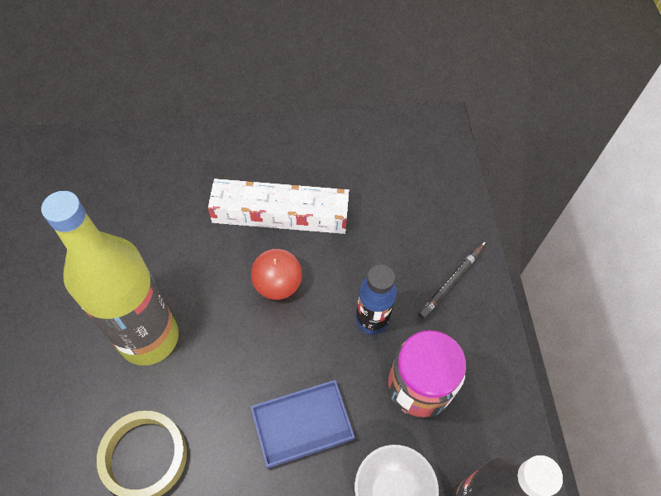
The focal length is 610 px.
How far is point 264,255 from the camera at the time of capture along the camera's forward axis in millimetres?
762

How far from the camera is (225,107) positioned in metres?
1.854

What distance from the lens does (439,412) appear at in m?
0.719

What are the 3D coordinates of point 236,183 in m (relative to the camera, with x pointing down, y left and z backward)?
(-0.087, 0.128, -0.831)

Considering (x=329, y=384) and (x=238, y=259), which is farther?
(x=238, y=259)

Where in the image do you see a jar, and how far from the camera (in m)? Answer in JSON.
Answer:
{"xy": [426, 374], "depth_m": 0.651}

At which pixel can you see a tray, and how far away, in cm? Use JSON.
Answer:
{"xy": [301, 423], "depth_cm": 71.5}

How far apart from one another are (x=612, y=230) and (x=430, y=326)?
539 mm

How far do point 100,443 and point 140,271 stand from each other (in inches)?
8.66

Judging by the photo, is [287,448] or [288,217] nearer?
[287,448]

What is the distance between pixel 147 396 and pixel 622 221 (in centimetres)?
85.4

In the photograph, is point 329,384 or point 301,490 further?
point 329,384

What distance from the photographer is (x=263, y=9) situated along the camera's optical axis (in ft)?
6.779

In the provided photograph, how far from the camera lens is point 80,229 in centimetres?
51.7

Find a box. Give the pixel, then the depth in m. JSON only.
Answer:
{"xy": [278, 206], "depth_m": 0.816}

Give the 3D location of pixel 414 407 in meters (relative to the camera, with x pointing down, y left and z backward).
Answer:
(0.179, -0.094, -0.686)

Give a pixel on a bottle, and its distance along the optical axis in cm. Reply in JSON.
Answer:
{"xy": [376, 300], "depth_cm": 69.1}

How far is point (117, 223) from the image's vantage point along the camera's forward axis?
84.3 centimetres

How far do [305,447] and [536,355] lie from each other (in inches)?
37.66

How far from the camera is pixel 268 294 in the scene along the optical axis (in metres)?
0.759

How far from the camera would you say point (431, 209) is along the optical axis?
866mm
